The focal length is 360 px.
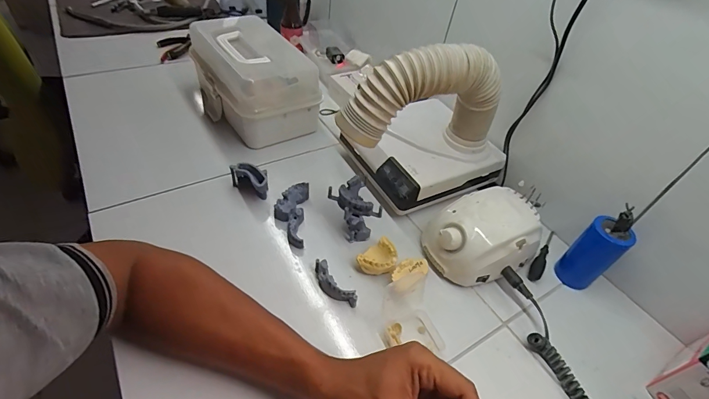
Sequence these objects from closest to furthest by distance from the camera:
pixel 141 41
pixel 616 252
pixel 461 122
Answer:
pixel 616 252 → pixel 461 122 → pixel 141 41

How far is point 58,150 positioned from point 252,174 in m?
1.30

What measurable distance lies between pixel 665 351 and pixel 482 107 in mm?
378

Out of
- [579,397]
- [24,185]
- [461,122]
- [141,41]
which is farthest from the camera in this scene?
[24,185]

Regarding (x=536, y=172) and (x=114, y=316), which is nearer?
(x=114, y=316)

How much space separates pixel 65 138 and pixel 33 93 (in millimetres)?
711

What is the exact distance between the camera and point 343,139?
2.078 ft

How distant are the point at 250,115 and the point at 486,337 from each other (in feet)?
1.48

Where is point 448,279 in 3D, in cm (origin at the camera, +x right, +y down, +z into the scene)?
(12.6, 10.7, 48.6)

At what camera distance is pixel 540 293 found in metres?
0.49

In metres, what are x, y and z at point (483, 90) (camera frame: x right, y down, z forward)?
(0.166, -0.140, 0.468)

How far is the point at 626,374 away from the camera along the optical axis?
441mm

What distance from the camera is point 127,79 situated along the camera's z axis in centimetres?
73.1

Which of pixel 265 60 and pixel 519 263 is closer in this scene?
pixel 519 263

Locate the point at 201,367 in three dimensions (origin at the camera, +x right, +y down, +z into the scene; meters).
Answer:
(-0.152, 0.167, 0.362)

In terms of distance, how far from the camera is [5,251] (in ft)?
0.92

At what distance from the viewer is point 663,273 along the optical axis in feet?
1.69

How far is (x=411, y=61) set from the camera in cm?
40.1

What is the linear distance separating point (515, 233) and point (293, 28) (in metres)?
0.65

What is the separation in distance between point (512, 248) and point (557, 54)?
257 millimetres

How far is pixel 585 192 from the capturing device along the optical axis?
1.863 feet

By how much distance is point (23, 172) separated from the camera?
4.457 ft

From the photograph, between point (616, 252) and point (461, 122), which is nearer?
point (616, 252)
